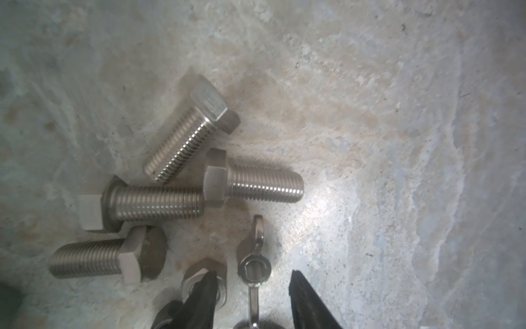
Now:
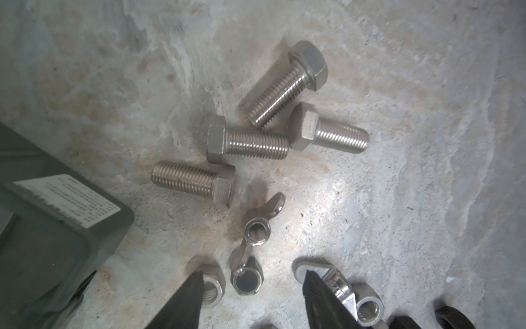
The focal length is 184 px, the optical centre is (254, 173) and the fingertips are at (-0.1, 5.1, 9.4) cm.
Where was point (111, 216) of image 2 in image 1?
out of view
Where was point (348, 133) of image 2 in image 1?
[276, 181]
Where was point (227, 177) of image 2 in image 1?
[130, 250]
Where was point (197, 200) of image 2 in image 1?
[103, 274]
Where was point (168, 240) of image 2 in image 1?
[75, 318]
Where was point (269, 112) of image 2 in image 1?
[172, 165]
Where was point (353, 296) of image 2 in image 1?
out of view
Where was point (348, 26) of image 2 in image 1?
[271, 47]
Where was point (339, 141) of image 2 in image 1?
[265, 191]
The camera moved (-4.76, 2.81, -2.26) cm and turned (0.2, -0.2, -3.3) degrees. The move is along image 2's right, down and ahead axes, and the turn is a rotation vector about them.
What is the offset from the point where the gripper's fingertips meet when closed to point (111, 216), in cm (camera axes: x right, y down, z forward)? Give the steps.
Same point in image 1: out of view, so can't triangulate
Estimated depth ≈ 10.0 cm
Right of the camera ≈ -7.8 cm
Down from the camera ≈ 2.1 cm
Offset = (right, down, depth) - fingertips = (-7.8, 2.1, 10.0) - (-0.1, 5.1, 9.4) = (-7.7, -3.0, 0.6) cm
Between the fingers? no
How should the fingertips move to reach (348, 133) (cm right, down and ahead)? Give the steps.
Same point in image 1: (276, 181)
Lens distortion: small
With the camera's turn undone = (276, 181) rotated by (-0.2, 0.2, 3.3) degrees = (276, 183)
Disparity in x = 276 - 348 = -72 px
Pixels from centre = 276 - 254 = 22 px
Depth = (focal length · move right - pixels from centre · move ahead) / disparity = (184 · (-4.76) - 22 · (-2.26)) / (-72) = (-875.84 - (-49.72)) / (-72) = -826.12 / (-72) = 11.5 cm
Right of the camera ≈ 5.9 cm
Down from the camera ≈ -2.3 cm
Offset = (right, down, depth) - fingertips = (5.9, -2.3, 11.5) - (-0.1, 5.1, 9.4) = (6.0, -7.4, 2.1) cm
Between the fingers? no
